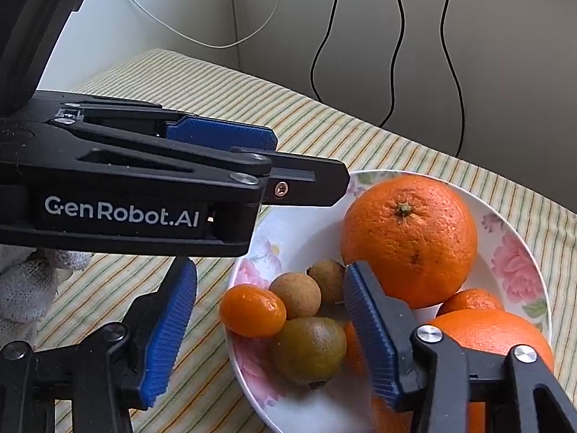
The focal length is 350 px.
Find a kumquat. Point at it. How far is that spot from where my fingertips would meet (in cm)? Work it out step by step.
Where the fingertips would meet: at (269, 274), depth ≈ 12.9 cm
Kumquat: at (252, 309), depth ≈ 13.6 cm
Forward = object depth - fingertip depth = 13.6 - 12.9 = 0.7 cm
Right of the fingertips ≈ -0.7 cm
Down from the fingertips ≈ 1.7 cm
Distance = √(forward² + right² + down²) = √(0.7² + (-0.7)² + 1.7²) = 2.0 cm
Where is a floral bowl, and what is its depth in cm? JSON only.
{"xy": [528, 273], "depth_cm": 15.4}
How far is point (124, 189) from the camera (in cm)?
6.7
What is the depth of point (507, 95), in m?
0.34
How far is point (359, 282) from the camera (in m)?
0.10
